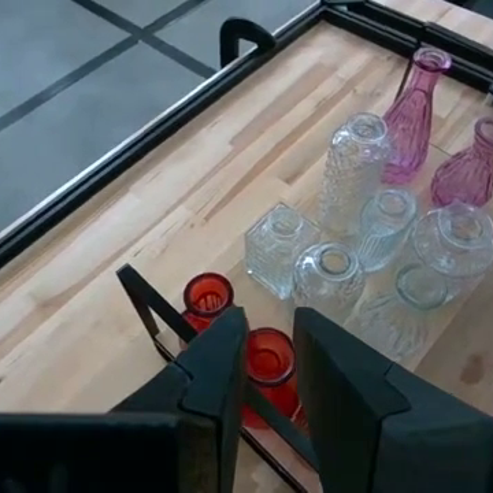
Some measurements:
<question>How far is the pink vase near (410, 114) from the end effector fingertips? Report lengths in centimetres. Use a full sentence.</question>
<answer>Distance from the claw tips to the pink vase near (410, 114) is estimated at 40.9 centimetres.</answer>
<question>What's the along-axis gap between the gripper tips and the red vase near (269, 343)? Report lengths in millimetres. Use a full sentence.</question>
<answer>The remaining forward travel before the fingers are even with the red vase near (269, 343) is 183 millimetres.</answer>
